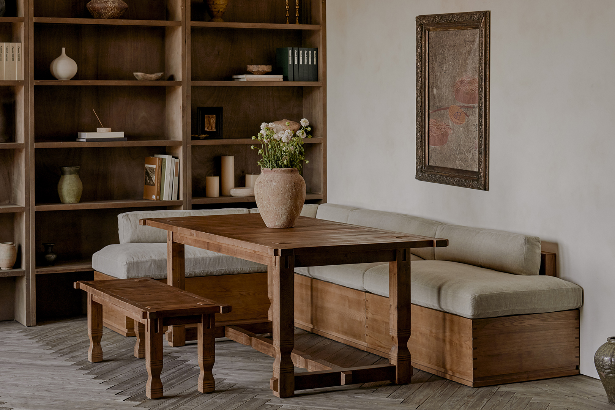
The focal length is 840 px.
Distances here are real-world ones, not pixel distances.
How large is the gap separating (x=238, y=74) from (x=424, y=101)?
1662mm

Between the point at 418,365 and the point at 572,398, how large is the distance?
0.80 metres

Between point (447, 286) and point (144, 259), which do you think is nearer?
point (447, 286)

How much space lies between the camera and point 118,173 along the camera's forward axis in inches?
235

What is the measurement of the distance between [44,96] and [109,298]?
7.26ft

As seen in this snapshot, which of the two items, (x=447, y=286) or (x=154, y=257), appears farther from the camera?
(x=154, y=257)

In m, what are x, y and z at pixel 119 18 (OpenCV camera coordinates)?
(-1.26, -1.25, 5.64)

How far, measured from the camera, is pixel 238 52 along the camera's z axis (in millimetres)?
6234

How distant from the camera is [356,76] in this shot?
5895mm

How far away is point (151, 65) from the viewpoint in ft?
19.7

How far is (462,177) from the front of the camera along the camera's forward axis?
16.0 feet

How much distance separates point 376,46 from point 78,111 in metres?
2.09

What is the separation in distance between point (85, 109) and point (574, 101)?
334 cm

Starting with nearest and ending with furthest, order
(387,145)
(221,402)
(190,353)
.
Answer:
(221,402) → (190,353) → (387,145)

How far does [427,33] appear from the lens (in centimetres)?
514

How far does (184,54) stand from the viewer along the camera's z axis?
18.7ft

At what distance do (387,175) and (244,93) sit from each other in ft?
4.47

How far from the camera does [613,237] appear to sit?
3914 millimetres

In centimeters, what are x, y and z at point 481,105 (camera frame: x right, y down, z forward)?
(97, -55, 470)

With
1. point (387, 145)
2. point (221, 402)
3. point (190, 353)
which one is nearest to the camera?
point (221, 402)

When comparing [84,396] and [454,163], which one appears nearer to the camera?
[84,396]

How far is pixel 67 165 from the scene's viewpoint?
5828mm

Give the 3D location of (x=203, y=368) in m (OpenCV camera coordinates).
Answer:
(-0.47, 0.74, 3.81)
